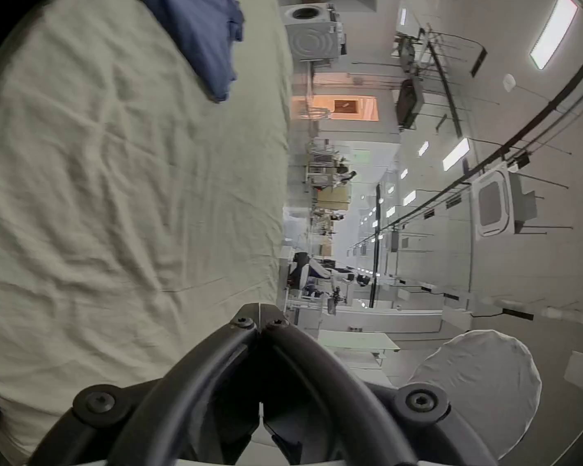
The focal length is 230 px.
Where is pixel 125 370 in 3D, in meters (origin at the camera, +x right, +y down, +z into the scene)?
(-0.218, 0.200, 0.231)

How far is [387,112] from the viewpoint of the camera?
5907mm

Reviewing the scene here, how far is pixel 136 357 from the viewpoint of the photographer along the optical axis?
0.25 metres

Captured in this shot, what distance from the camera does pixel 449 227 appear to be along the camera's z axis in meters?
5.14

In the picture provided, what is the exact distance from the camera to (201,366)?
0.211 ft

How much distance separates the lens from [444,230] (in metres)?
5.26

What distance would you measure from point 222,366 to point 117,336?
26.4 cm

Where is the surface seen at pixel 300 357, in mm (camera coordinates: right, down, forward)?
(4, 44, 76)

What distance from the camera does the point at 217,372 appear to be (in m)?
0.07

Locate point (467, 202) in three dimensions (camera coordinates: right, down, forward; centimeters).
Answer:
(427.2, -58.6, 459.6)

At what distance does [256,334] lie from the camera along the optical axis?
0.09 metres

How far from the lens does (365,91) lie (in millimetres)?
5916

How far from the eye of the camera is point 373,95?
232.81 inches
